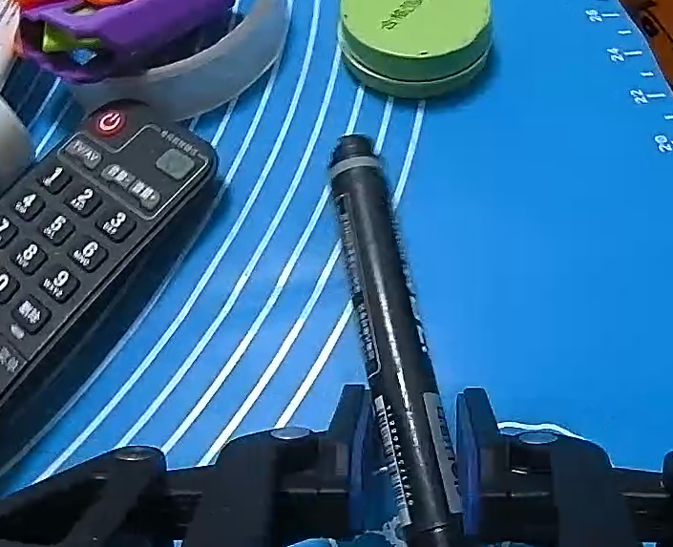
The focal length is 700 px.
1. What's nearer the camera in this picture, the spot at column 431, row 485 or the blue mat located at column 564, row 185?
The spot at column 431, row 485.
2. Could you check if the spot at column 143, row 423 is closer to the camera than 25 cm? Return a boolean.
True
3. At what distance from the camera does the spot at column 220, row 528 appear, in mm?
About 76 mm.
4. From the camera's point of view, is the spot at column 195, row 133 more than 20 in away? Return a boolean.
False
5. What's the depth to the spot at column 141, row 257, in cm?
About 18.4 cm.
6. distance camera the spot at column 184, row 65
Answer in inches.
About 8.1 in.
